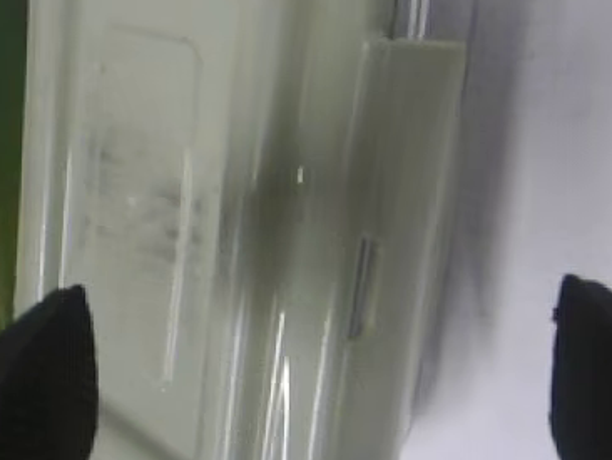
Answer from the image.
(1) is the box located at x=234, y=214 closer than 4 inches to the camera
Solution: No.
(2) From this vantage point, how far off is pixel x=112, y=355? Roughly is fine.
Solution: 7 inches.
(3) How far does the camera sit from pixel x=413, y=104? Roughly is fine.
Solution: 5 inches.
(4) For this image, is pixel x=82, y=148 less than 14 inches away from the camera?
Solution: Yes.
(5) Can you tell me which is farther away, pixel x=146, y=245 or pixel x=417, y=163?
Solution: Pixel x=146, y=245.
